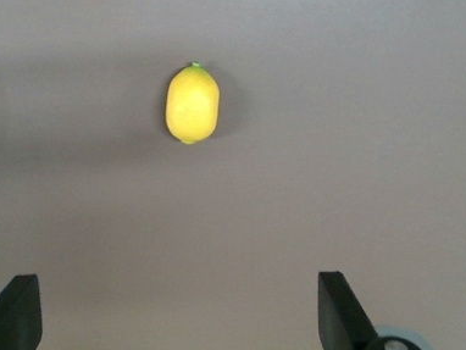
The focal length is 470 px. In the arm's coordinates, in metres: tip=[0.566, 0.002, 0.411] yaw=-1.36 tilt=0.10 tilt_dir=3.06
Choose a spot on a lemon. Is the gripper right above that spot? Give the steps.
Lemon: at (193, 90)
Spot straight below the gripper: (207, 94)
Gap right in the image ≈ -0.014 m
Gap up in the image ≈ 0.005 m
Image right, in the arm's axes = (cos(yaw), sin(yaw)) = (cos(-1.36), sin(-1.36)) = (0.209, -0.978)
Image up, in the arm's axes = (-sin(yaw), cos(yaw)) = (0.978, 0.209)
Move = gap right × image right + gap up × image up = -0.014 × (0.209, -0.978) + 0.005 × (0.978, 0.209) = (0.002, 0.015) m
Goal = tip + move = (0.566, 0.002) + (0.002, 0.015) = (0.568, 0.017) m
Distance to move = √(0.002² + 0.015²) = 0.015 m
Lined up (within 0.02 m)? 0.015 < 0.02, so yes
